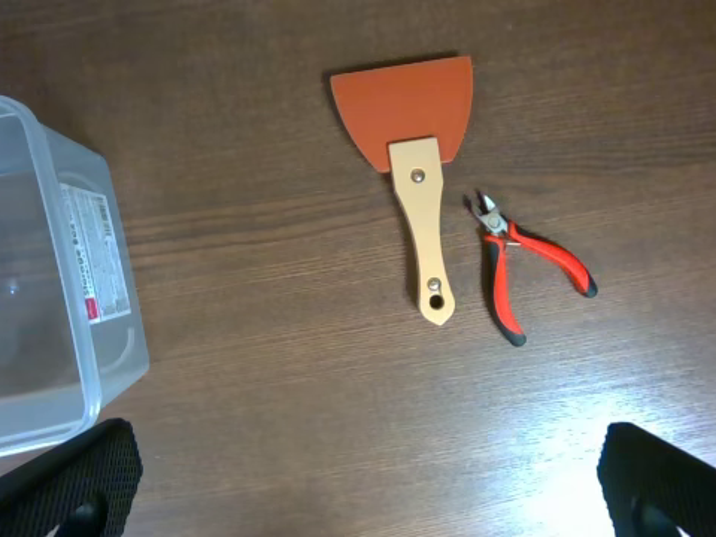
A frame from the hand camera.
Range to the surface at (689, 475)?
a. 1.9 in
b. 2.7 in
b

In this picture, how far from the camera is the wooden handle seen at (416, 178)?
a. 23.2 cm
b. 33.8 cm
b

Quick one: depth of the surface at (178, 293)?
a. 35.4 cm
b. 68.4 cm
a

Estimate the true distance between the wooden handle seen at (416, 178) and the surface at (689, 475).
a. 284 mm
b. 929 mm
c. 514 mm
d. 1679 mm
a

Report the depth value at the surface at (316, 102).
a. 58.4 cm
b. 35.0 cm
b

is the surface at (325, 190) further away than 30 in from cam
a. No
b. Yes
a

